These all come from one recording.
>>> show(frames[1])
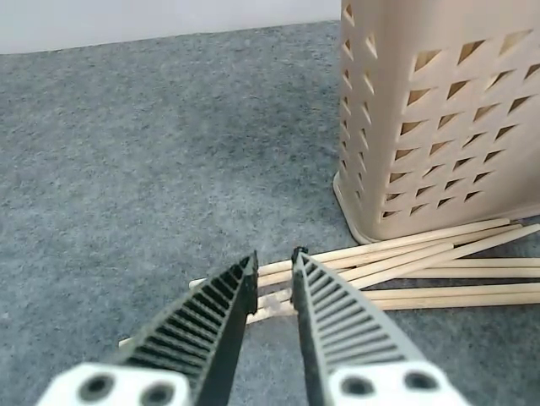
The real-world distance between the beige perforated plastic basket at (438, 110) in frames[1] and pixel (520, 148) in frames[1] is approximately 6.2 cm.
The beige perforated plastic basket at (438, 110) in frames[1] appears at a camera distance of 15.4 cm.
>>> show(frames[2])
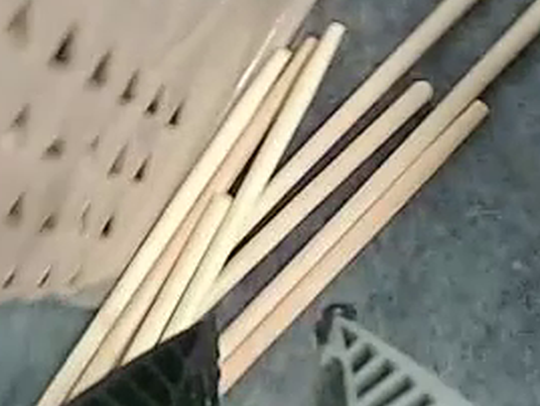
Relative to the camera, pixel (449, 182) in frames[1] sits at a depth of 19.6 cm.
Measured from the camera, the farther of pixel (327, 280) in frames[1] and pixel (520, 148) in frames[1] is pixel (520, 148) in frames[1].
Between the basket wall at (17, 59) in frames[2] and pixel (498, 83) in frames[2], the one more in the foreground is the basket wall at (17, 59) in frames[2].
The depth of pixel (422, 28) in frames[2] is 23.4 cm.
